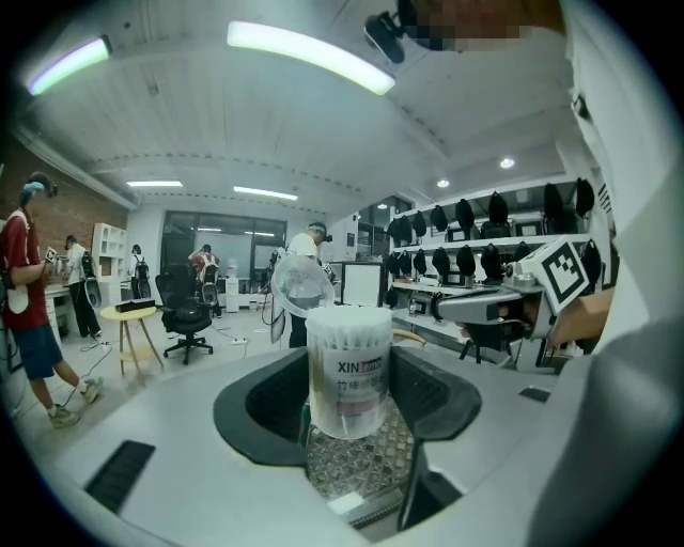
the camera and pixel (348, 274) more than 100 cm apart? yep
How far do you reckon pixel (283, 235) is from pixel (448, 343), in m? 4.769 m
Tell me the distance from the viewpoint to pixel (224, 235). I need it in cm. 381.2 cm
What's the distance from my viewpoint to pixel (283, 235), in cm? 465.9 cm
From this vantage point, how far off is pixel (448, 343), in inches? 72.7 in
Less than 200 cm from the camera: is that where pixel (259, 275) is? nope
